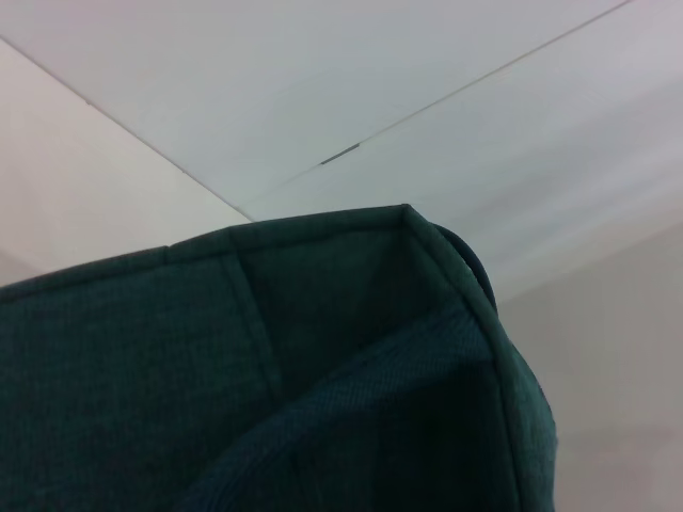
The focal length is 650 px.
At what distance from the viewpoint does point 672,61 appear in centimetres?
72.7

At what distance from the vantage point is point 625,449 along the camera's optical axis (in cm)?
151.1

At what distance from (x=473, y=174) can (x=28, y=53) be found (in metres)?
0.541

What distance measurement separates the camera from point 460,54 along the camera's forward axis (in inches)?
22.20

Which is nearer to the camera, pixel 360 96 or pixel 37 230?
pixel 37 230

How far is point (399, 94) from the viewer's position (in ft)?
1.916

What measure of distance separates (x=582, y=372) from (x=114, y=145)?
1355 mm

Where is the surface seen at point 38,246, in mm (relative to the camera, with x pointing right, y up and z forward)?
(-144, 6, 320)

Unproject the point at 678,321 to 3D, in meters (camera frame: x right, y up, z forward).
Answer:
(0.787, -0.144, 1.505)

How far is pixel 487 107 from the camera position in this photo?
0.666m

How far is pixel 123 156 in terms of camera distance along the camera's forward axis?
1.542 ft

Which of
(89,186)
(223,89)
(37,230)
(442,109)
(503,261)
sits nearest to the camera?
(37,230)

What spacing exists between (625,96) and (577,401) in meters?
0.965

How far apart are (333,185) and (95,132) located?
296 mm

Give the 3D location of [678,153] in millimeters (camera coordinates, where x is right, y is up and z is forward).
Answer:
(534, 165, 1022)

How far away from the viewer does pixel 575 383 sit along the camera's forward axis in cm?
154.5

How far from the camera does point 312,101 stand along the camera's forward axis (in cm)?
54.6

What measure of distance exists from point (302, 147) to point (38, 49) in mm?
255

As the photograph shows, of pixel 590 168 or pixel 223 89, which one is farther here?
pixel 590 168

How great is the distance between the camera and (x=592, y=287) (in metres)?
1.555

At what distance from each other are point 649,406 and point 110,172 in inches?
56.52

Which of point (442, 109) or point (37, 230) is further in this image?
point (442, 109)

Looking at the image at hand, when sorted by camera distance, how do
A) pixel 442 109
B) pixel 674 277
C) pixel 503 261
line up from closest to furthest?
1. pixel 442 109
2. pixel 503 261
3. pixel 674 277
